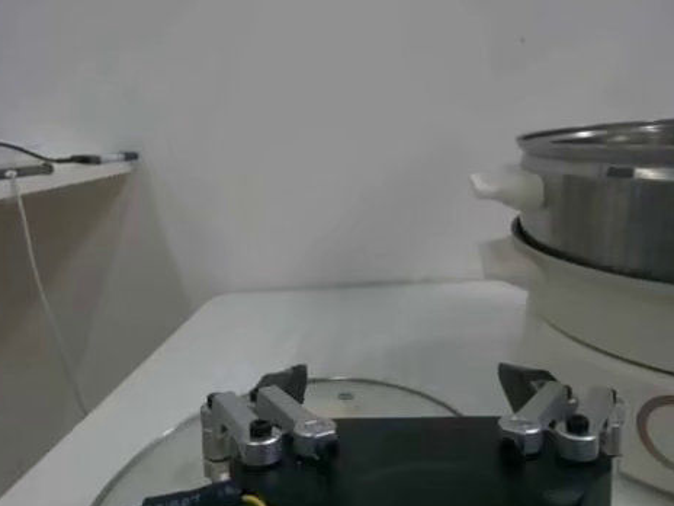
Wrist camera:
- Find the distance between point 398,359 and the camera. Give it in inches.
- About 19.5 inches
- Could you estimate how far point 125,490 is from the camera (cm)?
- About 35.7 centimetres
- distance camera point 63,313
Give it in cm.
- About 80.9 centimetres
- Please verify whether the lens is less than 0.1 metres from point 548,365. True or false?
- False
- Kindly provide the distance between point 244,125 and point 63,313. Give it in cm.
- About 43.6 centimetres
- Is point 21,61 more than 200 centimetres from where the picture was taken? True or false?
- False
